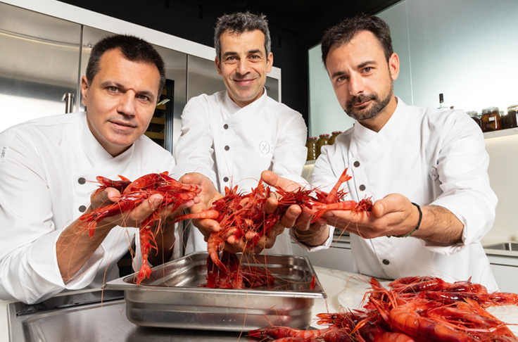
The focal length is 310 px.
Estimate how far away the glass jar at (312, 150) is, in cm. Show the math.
Edges: (311, 136), (311, 160)
Physical span ~ 32.5 cm
Span in the image = 160 - 136 = 24 px
Depth = focal length * physical span / span in the image = 310 * 32.5 / 24 = 419.8 cm
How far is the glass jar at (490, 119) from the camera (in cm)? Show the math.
Edges: (491, 107), (491, 131)
Physical span ~ 22.4 cm
Span in the image = 131 - 107 = 24 px
Depth = focal length * physical span / span in the image = 310 * 22.4 / 24 = 289.3 cm
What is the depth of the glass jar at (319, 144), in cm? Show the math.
Edges: (320, 134), (318, 156)
Physical span ~ 29.5 cm
Span in the image = sqrt((320 - 318)**2 + (156 - 134)**2) = 22 px
Depth = focal length * physical span / span in the image = 310 * 29.5 / 22 = 415.7 cm
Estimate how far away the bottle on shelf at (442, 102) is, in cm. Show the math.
Edges: (442, 93), (442, 109)
Physical span ~ 18.3 cm
Span in the image = 109 - 93 = 16 px
Depth = focal length * physical span / span in the image = 310 * 18.3 / 16 = 354.6 cm
